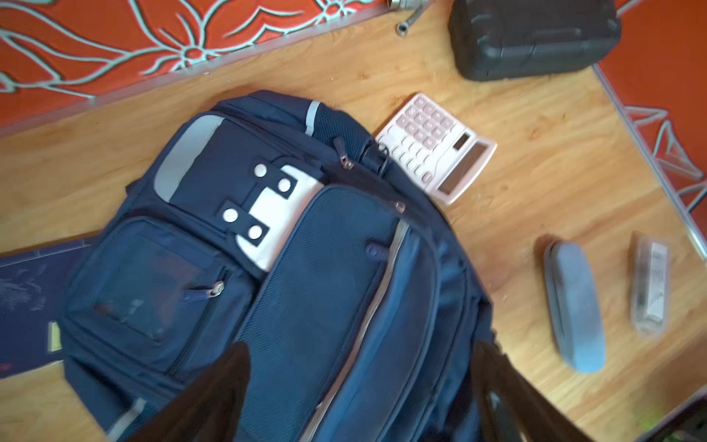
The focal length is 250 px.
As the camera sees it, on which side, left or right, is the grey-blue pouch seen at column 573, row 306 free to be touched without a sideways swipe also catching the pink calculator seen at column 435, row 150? Right
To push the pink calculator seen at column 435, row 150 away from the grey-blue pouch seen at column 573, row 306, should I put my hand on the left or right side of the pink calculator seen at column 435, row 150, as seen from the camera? Right
